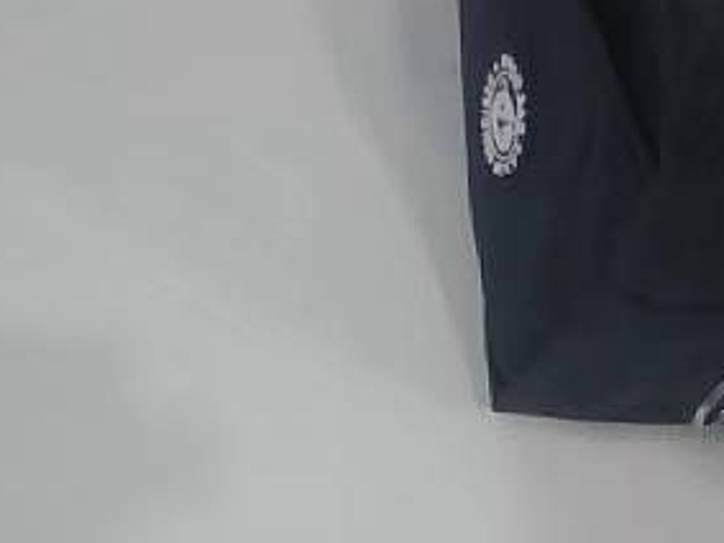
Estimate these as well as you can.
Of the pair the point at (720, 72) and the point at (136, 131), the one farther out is the point at (136, 131).
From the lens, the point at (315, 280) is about 44 cm away.
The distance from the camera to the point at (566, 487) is 41 cm.
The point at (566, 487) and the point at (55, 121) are 22 cm apart.
